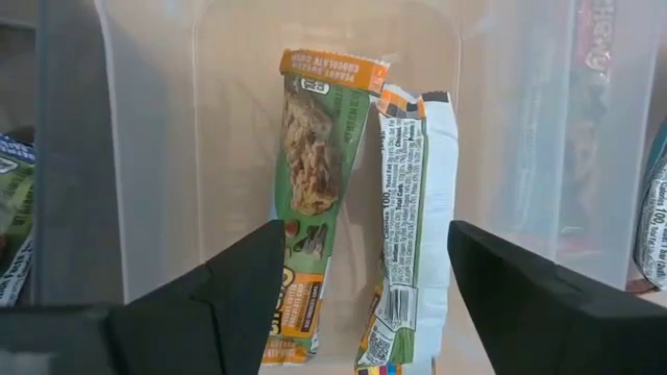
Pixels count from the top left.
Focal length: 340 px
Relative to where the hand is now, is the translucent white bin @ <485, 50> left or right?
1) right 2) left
1)
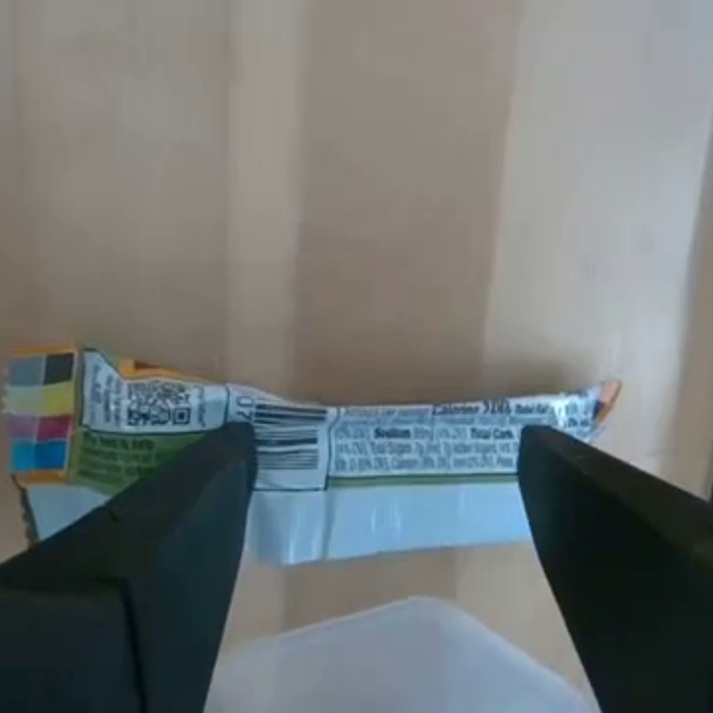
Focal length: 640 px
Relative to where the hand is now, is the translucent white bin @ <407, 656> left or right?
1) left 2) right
2)
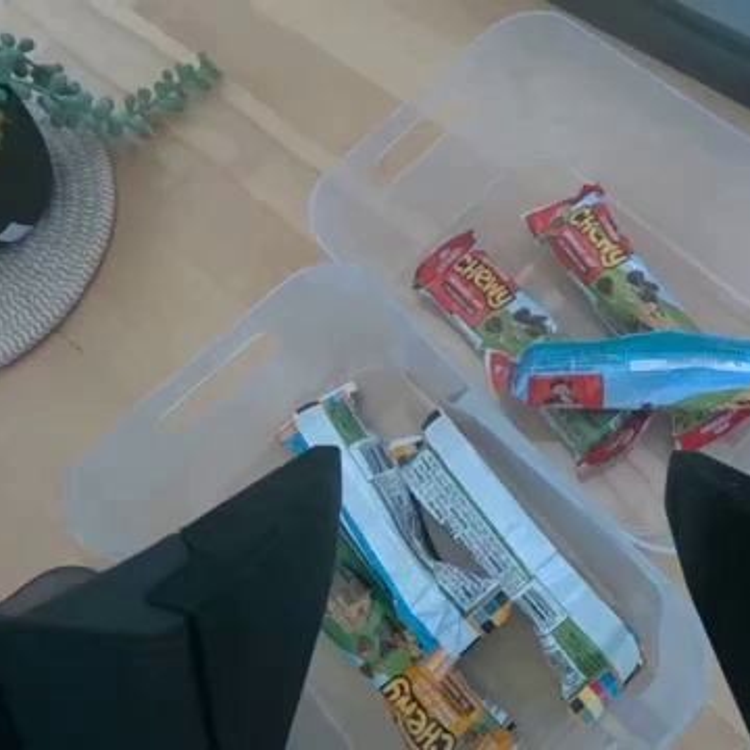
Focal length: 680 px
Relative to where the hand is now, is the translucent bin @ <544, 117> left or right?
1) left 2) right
2)
